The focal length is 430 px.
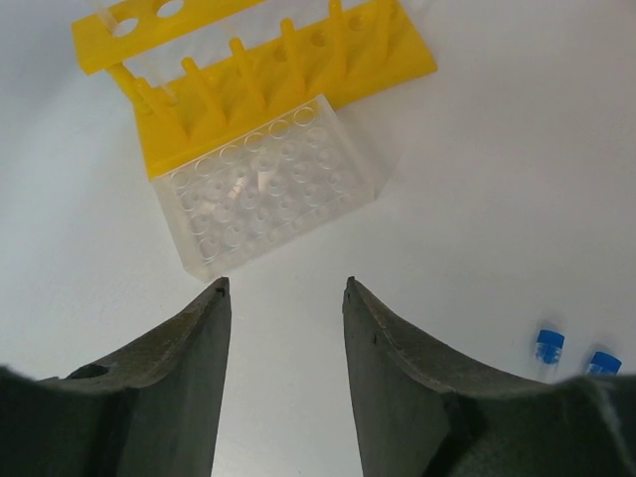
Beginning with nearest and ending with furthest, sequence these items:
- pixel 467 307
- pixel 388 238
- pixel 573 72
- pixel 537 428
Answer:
pixel 537 428 → pixel 467 307 → pixel 388 238 → pixel 573 72

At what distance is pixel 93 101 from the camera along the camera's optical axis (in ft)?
1.20

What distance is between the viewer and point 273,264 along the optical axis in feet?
0.96

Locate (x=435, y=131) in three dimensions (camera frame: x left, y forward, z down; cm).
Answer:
(-8.4, 31.2, -7.7)

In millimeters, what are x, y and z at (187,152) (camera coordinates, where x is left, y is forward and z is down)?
(100, 321, -65)

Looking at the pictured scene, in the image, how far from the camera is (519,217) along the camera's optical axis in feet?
0.93

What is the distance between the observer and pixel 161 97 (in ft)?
1.09

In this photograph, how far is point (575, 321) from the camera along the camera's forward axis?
258mm

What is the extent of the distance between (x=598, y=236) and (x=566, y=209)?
24 mm

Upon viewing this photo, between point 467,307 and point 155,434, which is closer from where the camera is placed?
point 155,434

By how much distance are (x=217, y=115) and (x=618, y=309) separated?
289 mm

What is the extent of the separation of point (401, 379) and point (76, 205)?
334mm

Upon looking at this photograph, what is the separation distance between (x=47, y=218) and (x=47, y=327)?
0.294ft

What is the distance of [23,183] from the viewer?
34.5cm

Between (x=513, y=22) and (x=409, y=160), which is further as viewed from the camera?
(x=513, y=22)

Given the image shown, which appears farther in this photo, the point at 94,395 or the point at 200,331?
the point at 200,331

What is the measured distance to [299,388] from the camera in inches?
10.38

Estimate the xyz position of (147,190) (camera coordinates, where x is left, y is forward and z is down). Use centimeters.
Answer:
(13.4, 32.7, -3.8)

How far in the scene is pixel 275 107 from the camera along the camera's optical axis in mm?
324

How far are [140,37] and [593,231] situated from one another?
12.12 inches

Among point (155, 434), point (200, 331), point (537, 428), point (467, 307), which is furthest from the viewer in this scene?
point (467, 307)

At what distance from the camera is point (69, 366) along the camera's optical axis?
0.29 metres

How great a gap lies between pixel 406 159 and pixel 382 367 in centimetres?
23.8
